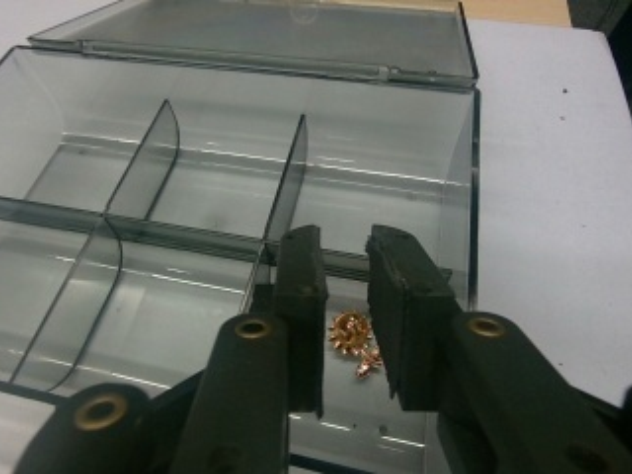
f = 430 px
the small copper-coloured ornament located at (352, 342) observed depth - 14.3 centimetres.
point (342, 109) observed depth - 17.2 centimetres.
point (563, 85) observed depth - 21.7 centimetres.
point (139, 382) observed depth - 14.3 centimetres.
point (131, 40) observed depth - 18.9 centimetres.
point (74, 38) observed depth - 18.3 centimetres.
